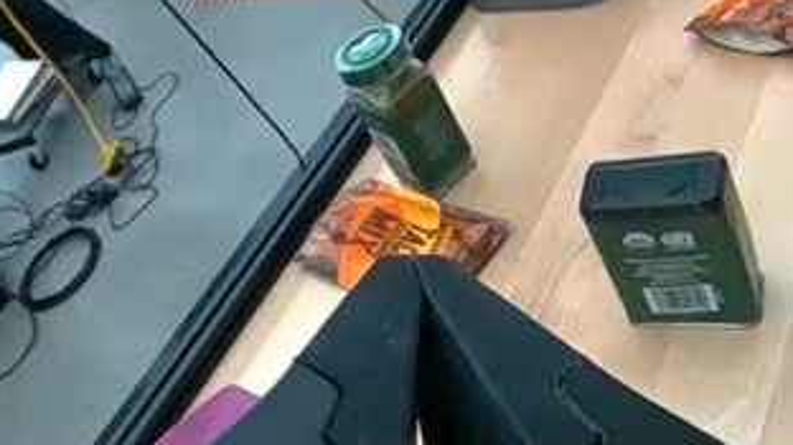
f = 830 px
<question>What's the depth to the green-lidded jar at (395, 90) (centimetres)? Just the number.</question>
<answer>48.6</answer>
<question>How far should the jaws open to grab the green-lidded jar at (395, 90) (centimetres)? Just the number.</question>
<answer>4.9</answer>
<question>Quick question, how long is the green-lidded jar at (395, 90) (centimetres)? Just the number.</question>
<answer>11.4</answer>
